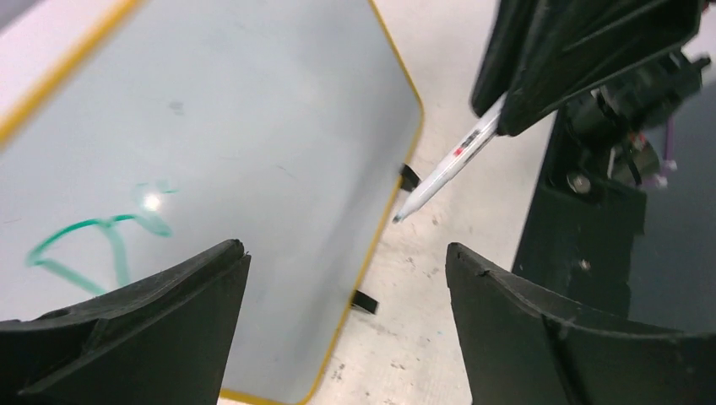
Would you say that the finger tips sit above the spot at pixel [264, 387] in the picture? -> Yes
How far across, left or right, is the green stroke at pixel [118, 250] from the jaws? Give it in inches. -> 4.7 in left
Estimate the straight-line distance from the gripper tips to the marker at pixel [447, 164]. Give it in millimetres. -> Approx. 63 mm
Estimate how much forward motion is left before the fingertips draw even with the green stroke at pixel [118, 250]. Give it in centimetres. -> Approx. 2.0 cm
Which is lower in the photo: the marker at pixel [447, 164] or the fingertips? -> The fingertips
